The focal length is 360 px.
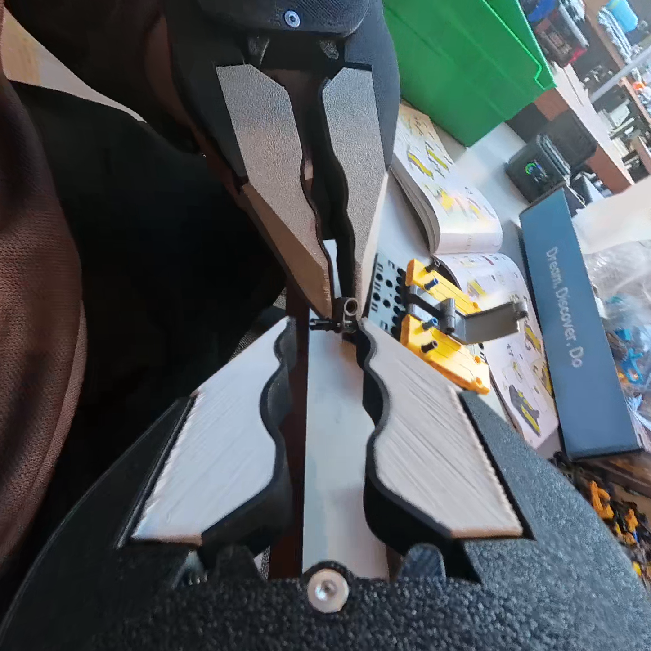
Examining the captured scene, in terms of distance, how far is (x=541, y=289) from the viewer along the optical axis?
1.328 feet

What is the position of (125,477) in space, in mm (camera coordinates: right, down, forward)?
(-40, 31, 70)

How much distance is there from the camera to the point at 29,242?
14.8cm

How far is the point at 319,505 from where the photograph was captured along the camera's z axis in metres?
0.165

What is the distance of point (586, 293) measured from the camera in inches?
14.03

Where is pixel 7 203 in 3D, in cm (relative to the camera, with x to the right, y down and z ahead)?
(-11.6, -4.3, 13.9)

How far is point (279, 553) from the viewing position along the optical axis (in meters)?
0.159

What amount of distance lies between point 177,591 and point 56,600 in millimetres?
19

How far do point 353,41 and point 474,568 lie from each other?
0.612 feet

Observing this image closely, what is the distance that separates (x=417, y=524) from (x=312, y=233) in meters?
0.113

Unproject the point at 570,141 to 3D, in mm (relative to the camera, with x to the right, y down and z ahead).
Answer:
(343, -253, 530)

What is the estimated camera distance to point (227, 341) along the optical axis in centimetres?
28.1

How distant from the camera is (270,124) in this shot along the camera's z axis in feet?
0.478

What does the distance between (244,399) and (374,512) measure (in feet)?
0.138

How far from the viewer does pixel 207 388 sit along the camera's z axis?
0.096m

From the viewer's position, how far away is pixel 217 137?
0.139 meters

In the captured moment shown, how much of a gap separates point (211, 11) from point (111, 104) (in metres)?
1.096
